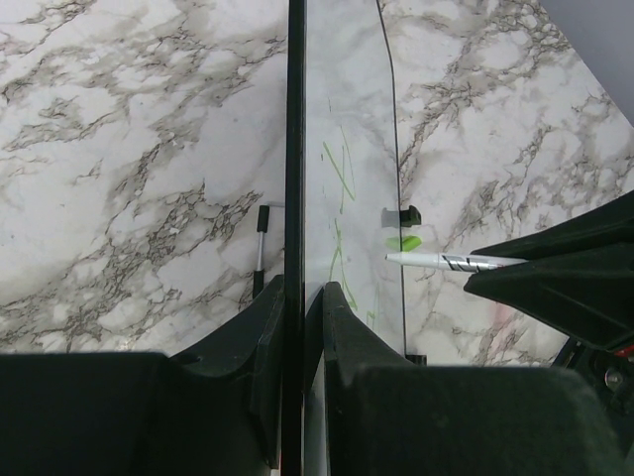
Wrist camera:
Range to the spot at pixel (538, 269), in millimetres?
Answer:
195 mm
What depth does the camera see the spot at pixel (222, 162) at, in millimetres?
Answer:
383 mm
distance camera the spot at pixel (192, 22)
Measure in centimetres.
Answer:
40.2 cm
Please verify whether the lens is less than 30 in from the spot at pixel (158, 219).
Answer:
yes
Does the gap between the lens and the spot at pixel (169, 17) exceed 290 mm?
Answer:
yes
